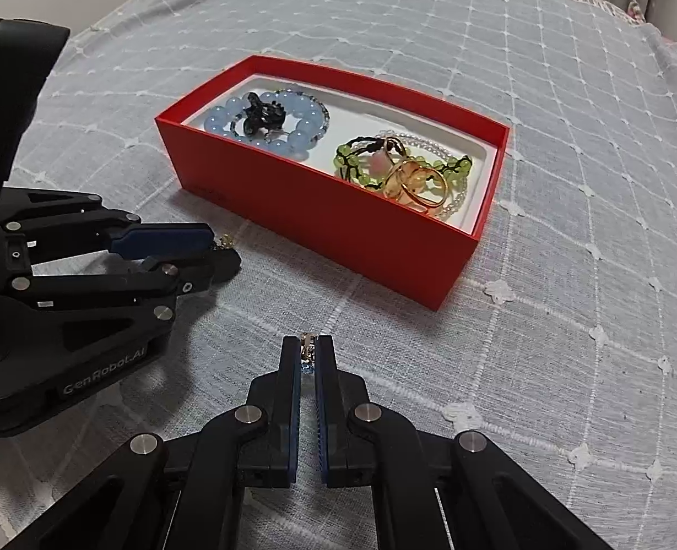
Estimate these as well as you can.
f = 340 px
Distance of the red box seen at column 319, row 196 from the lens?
About 14.1 cm.
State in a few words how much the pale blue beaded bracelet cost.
Can't tell from the photo.
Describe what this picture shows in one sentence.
Two black robotic grippers, each holding a small shiny item, are near an open red box of beaded bracelets and other jewelry on a pale grey cloth with a white grid pattern.
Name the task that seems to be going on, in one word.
Sorting
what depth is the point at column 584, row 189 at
About 22.4 cm.
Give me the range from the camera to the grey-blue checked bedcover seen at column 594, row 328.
About 15.2 cm.
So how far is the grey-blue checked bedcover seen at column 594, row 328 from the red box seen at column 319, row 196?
About 17.1 cm.
